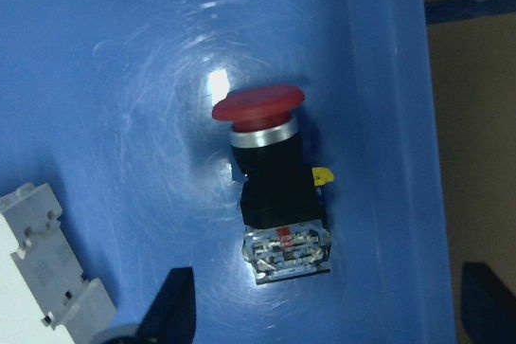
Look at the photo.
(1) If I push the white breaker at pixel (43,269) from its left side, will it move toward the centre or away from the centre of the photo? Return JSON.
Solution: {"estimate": "toward the centre"}
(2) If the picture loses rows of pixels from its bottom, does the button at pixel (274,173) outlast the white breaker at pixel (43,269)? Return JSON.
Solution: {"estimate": "yes"}
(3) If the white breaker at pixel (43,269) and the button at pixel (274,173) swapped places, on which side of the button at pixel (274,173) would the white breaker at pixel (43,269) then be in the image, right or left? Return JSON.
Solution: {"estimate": "right"}
